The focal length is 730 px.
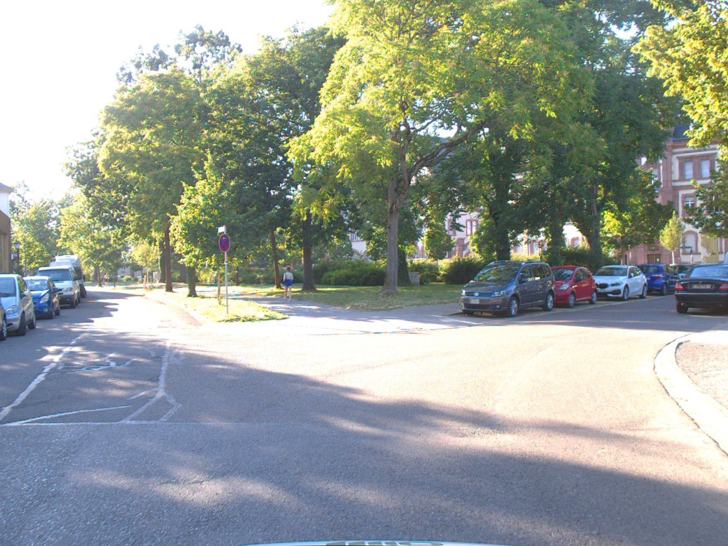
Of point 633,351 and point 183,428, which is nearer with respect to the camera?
point 183,428

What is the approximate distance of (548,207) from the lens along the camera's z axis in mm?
40526

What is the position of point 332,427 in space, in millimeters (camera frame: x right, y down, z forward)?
(-303, 1415, 7036)

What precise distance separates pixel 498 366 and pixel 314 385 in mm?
3221

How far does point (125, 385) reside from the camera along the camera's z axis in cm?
978

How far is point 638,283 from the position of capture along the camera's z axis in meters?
32.9

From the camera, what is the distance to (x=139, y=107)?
4154 centimetres

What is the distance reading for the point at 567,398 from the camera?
8.46m

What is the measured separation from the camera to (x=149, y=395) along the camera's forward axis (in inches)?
347

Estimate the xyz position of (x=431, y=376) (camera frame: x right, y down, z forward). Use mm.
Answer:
(930, 1375, 10216)

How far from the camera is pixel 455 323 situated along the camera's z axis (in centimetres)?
2067

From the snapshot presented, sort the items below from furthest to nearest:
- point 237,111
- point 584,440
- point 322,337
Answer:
1. point 237,111
2. point 322,337
3. point 584,440

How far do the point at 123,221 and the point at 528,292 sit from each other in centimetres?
3702

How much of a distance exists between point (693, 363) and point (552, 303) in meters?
15.0

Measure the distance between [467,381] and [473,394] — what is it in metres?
1.03

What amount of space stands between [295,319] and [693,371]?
599 inches

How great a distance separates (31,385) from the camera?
33.7 feet

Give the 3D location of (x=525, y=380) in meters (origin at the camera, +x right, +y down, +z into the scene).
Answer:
(2.16, 1.36, 9.86)

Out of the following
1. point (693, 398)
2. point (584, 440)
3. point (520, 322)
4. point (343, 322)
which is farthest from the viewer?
point (343, 322)

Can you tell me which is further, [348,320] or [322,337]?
[348,320]

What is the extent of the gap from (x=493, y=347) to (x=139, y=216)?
38.7 metres

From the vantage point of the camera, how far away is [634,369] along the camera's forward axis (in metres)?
10.8

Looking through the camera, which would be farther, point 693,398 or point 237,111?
point 237,111
